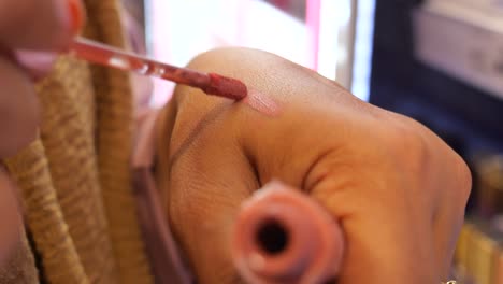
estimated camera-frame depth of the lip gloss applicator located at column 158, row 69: 9.2 in
